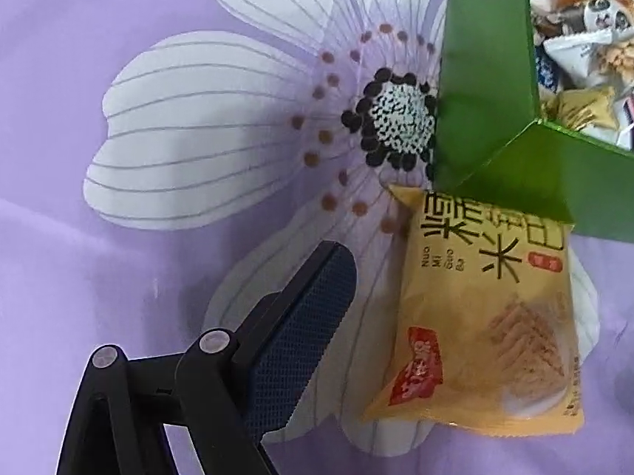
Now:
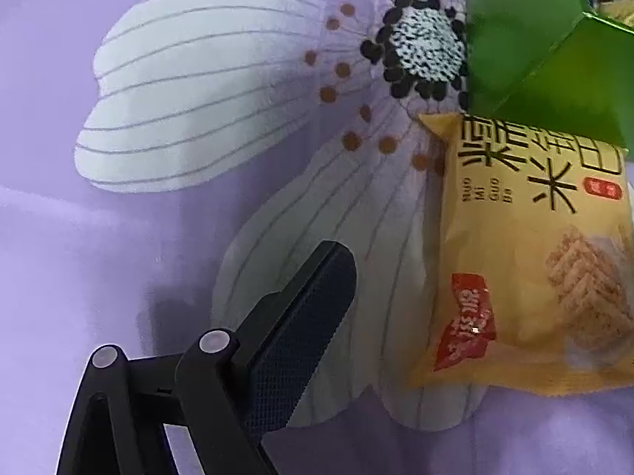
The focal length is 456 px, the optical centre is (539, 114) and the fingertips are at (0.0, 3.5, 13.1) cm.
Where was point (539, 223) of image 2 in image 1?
[486, 289]
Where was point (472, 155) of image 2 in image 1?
[433, 227]
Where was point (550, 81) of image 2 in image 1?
[504, 169]
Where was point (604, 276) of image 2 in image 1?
[539, 338]
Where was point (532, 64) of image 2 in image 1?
[490, 151]
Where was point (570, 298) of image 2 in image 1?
[508, 355]
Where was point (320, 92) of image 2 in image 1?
[304, 156]
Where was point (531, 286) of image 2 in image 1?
[475, 342]
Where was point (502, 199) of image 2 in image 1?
[455, 267]
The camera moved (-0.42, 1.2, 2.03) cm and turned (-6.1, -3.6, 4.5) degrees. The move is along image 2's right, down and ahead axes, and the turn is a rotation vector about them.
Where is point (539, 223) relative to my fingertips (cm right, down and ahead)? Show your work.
In image 1: (486, 289)
Lens distortion: too large to triangulate
Estimated depth ≈ 12.1 cm
Right of the camera = (x - centre x) * depth / focal length = (539 - 539) * 12.1 / 456 = 0.0 cm
Down from the camera = (y - centre y) * depth / focal length = (223 - 114) * 12.1 / 456 = 2.9 cm
Offset = (right, down, depth) - fingertips = (0.0, 2.9, 12.1) - (0.0, 3.5, 13.1) = (0.0, -0.6, -1.0) cm
Would closing now pinch that exact spot? yes
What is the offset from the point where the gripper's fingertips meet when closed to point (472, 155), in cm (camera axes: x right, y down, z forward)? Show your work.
In image 1: (433, 227)
Lens distortion: too large to triangulate
Estimated depth ≈ 12.6 cm
Right of the camera = (x - centre x) * depth / focal length = (472 - 539) * 12.6 / 456 = -1.9 cm
Down from the camera = (y - centre y) * depth / focal length = (155 - 114) * 12.6 / 456 = 1.1 cm
Offset = (right, down, depth) - fingertips = (-1.9, 1.1, 12.6) - (0.0, 3.5, 13.1) = (-1.9, -2.4, -0.5) cm
Would closing now pinch that exact spot? no
